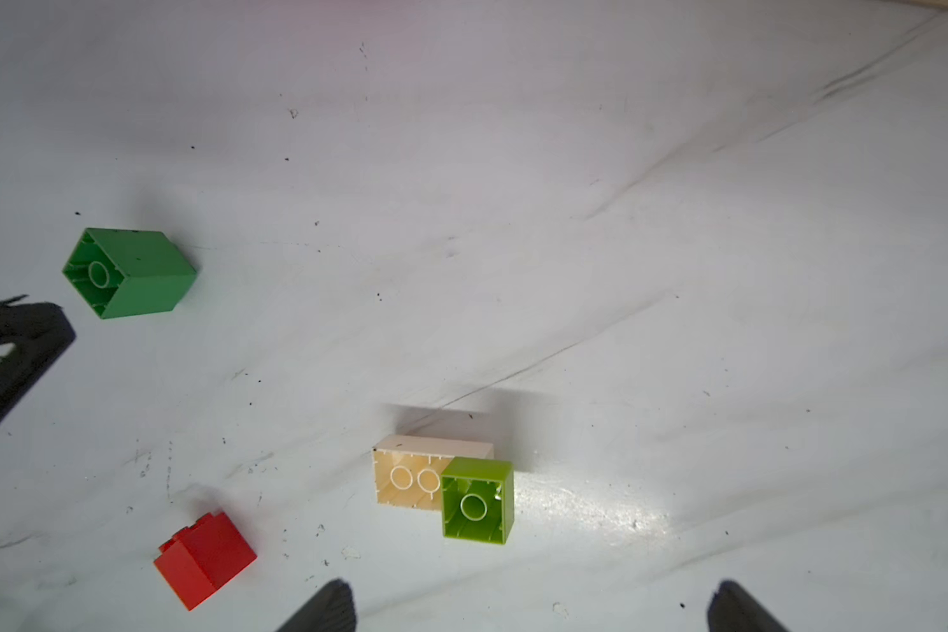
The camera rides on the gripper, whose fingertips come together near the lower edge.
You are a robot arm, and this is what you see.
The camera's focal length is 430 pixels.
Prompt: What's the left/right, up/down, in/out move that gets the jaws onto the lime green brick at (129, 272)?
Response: 207 millimetres left, then 31 millimetres up, then 152 millimetres forward

